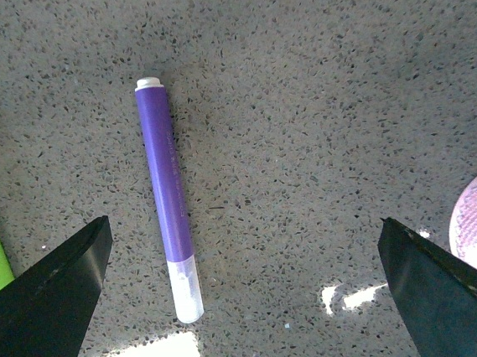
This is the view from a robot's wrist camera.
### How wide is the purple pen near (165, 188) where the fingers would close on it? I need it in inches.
The purple pen near (165, 188) measures 0.6 in across.

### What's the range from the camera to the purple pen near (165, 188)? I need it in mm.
From the lens, the purple pen near (165, 188) is about 171 mm away.

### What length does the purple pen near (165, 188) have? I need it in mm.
At its longest, the purple pen near (165, 188) measures roughly 129 mm.

